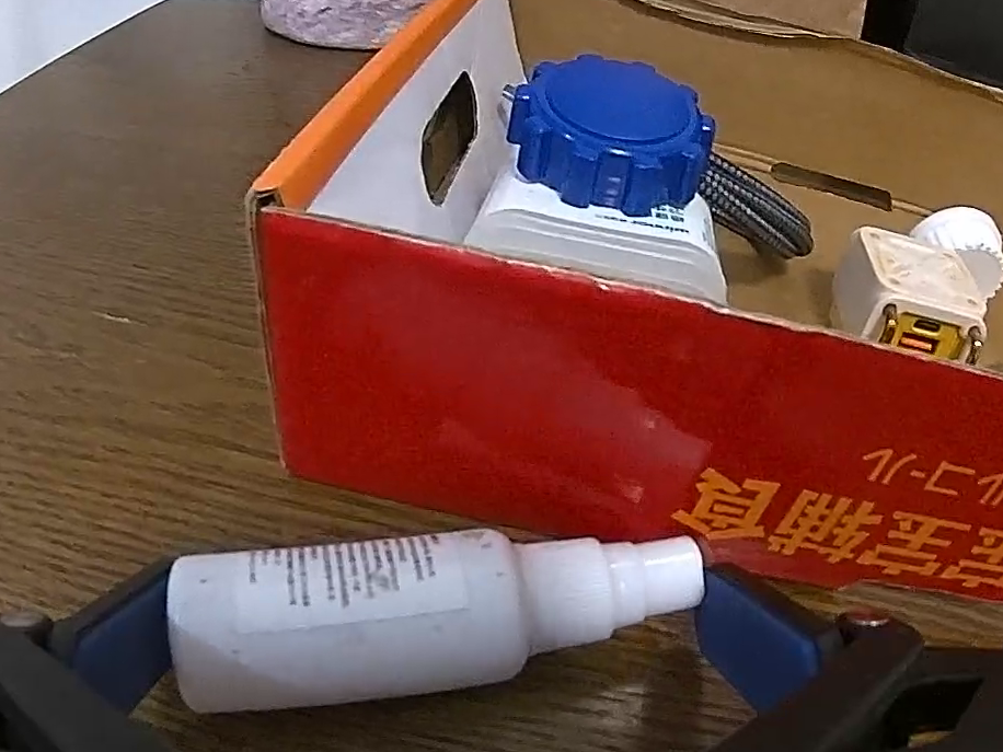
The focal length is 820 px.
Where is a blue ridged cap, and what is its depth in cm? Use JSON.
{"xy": [607, 131], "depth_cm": 19.3}
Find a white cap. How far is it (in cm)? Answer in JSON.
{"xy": [966, 230], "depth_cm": 23.6}
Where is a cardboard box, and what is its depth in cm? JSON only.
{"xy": [437, 373], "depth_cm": 15.0}
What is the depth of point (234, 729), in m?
0.138
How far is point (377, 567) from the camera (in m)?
0.130
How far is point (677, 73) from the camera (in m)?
0.322
